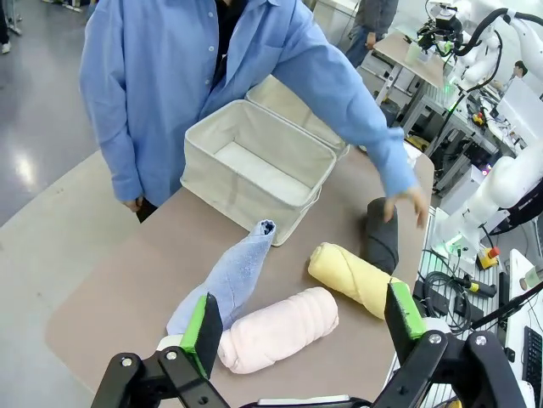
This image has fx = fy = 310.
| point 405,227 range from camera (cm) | 81 |
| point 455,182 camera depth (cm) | 241 |
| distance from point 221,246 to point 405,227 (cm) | 52 |
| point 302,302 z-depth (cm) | 52 |
